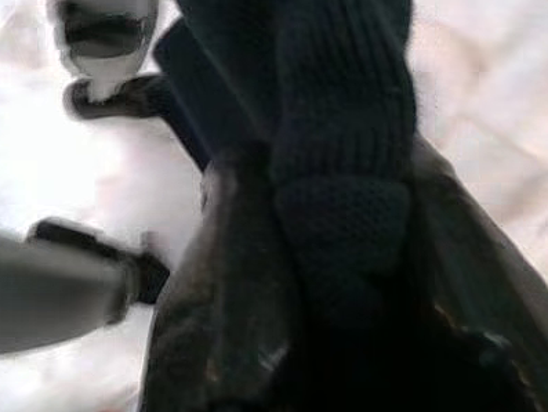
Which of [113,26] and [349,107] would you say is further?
[113,26]

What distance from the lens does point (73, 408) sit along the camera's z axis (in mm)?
753

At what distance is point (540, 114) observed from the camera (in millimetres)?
879

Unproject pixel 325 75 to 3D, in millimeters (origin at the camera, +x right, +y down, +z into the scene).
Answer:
(6, -15, 62)

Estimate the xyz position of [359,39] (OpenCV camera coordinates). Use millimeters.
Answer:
(9, -18, 61)

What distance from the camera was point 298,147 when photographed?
6.4 cm

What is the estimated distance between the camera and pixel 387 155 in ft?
0.208

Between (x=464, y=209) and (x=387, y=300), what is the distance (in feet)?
0.044

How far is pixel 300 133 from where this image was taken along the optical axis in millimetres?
64

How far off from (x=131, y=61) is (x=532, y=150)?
641 millimetres

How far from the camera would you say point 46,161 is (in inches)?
31.47

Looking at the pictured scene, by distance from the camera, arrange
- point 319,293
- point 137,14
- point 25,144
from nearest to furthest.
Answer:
point 319,293 → point 137,14 → point 25,144

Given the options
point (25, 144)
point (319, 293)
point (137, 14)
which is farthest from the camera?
point (25, 144)

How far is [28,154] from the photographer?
2.628ft

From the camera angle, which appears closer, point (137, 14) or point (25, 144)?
point (137, 14)

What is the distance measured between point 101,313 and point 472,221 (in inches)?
15.55

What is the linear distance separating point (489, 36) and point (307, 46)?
954mm

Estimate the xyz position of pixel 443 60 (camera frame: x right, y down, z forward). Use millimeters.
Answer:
(279, -240, 906)

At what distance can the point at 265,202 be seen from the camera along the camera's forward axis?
0.211 feet

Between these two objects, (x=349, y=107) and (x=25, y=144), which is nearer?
(x=349, y=107)

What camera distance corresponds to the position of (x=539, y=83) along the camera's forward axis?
88.9 cm
